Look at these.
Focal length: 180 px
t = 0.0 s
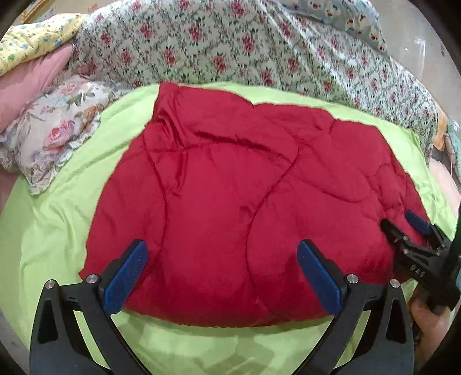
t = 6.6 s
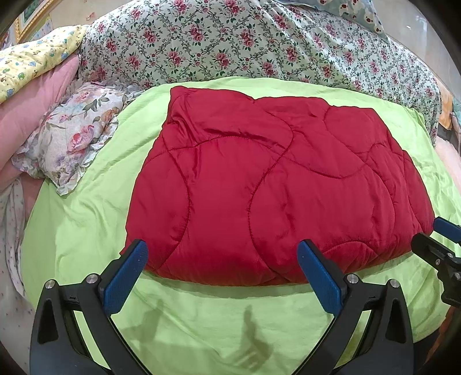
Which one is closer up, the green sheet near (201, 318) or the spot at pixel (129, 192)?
the green sheet near (201, 318)
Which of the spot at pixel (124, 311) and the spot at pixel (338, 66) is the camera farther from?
the spot at pixel (338, 66)
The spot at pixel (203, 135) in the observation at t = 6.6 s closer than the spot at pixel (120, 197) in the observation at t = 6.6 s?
yes
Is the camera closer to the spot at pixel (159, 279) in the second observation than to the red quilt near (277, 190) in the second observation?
no
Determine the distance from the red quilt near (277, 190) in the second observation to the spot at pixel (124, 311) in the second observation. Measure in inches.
~10in
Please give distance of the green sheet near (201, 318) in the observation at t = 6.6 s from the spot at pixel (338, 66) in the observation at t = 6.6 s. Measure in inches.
~30in
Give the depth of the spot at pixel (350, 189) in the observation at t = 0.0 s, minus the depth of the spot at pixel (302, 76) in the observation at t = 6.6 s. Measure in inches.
-13in
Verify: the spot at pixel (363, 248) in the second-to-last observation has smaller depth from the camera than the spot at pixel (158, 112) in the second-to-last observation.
yes
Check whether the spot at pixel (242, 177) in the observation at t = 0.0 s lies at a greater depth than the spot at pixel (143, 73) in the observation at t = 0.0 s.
no
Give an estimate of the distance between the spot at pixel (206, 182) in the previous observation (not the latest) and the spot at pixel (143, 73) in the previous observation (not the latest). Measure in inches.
~20in
